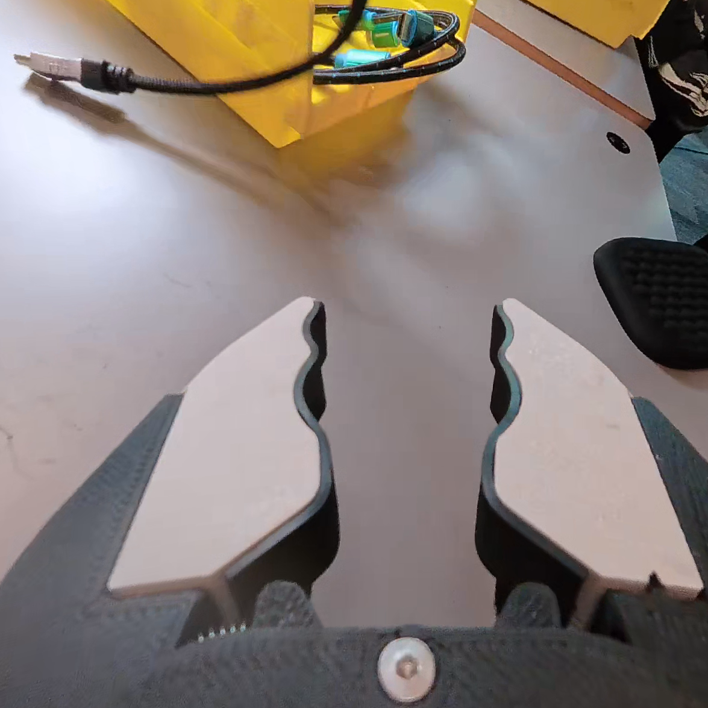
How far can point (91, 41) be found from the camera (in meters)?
0.32

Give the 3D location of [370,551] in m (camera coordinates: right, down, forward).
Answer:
(0.010, 0.088, 0.223)

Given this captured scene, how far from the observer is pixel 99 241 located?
0.829 ft

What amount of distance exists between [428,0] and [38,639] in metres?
0.47

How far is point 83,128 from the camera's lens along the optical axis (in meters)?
0.28

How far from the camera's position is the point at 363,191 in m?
0.34

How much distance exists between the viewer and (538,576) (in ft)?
0.22

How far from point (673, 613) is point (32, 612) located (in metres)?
0.08

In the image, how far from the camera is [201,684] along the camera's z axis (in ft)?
0.17

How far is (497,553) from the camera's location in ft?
0.24

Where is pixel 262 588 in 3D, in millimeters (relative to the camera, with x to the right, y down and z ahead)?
(-12, 32, 70)

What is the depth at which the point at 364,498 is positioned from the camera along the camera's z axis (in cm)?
23.4

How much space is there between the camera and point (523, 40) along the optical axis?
1.784 feet

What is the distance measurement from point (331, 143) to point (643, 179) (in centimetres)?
38.4

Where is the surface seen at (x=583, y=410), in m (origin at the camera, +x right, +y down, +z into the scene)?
(0.043, 0.010, 0.085)
